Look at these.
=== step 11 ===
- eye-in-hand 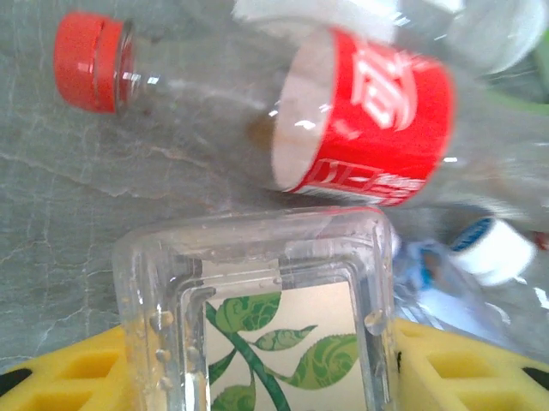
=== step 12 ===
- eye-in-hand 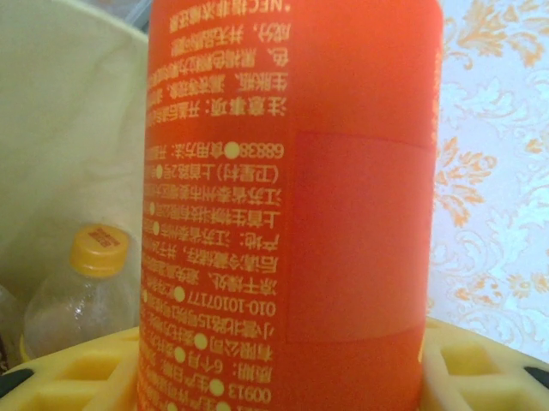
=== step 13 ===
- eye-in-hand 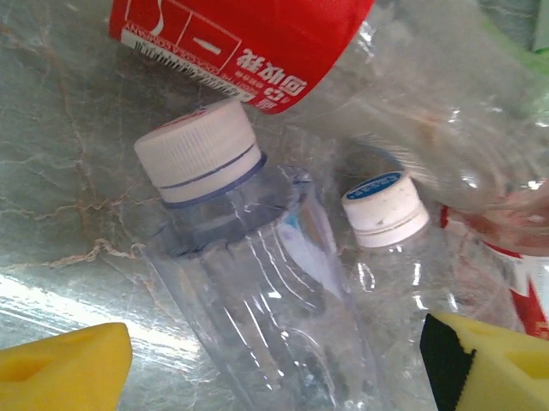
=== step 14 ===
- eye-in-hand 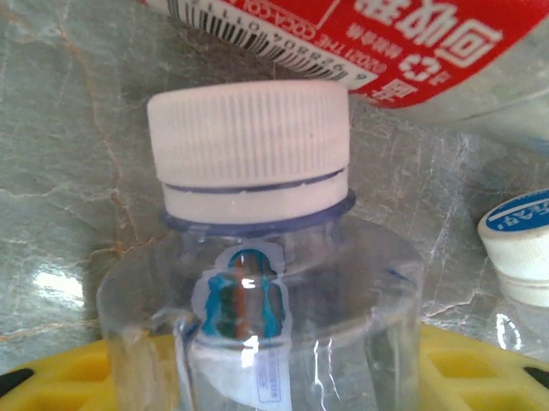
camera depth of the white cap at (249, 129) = 59 millimeters
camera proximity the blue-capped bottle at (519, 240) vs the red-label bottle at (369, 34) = The red-label bottle
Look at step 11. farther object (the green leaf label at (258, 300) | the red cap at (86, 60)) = The red cap
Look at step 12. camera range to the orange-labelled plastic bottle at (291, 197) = 45 millimeters
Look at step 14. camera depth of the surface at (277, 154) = 61 millimeters
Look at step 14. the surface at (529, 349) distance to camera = 128 millimeters
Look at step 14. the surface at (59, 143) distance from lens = 76 millimeters
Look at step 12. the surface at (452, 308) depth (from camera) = 211 millimeters
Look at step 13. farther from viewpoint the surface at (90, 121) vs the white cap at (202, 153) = The surface at (90, 121)
